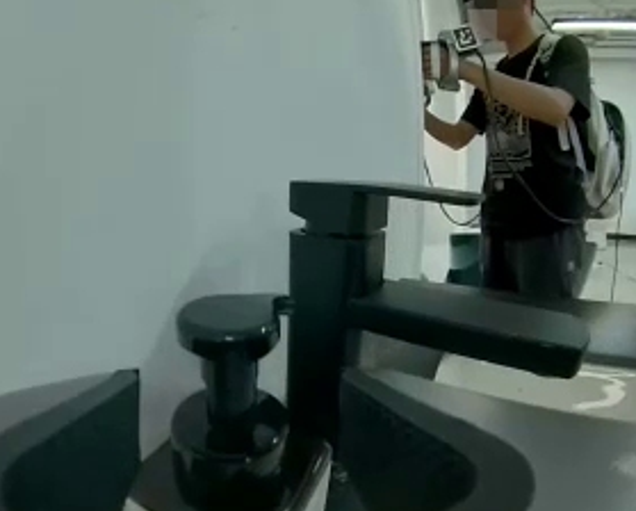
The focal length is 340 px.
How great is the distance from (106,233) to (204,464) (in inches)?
3.87

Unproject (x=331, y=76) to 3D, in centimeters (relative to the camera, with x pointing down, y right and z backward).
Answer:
(-16.8, 1.8, -30.1)

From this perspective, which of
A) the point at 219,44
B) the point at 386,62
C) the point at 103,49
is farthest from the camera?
the point at 386,62

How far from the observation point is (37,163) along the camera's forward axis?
8.9 centimetres

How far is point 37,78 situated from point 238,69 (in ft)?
0.393

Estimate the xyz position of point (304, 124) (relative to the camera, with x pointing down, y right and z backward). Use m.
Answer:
(-0.103, -0.009, -0.259)

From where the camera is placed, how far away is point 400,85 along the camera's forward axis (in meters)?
0.554

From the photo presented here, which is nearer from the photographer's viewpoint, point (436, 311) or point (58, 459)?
point (58, 459)

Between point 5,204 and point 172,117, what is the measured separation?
0.084 meters

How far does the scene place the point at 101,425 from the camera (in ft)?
0.205

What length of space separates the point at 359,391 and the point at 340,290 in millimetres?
98

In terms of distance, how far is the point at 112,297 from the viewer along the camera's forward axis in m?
0.126

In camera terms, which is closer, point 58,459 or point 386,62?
point 58,459

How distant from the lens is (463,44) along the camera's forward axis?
27.67 inches

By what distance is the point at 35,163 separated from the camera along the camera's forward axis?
0.288ft

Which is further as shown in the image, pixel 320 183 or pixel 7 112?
pixel 320 183

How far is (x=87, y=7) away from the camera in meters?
0.091

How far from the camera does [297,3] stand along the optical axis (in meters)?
0.234

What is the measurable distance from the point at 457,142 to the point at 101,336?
1223 millimetres

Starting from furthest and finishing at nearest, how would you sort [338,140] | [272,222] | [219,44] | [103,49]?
1. [338,140]
2. [272,222]
3. [219,44]
4. [103,49]

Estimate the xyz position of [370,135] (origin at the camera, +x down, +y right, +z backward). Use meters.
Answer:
(-0.147, 0.068, -0.416)

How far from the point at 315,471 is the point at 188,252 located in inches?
4.64

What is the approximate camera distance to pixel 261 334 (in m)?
0.107
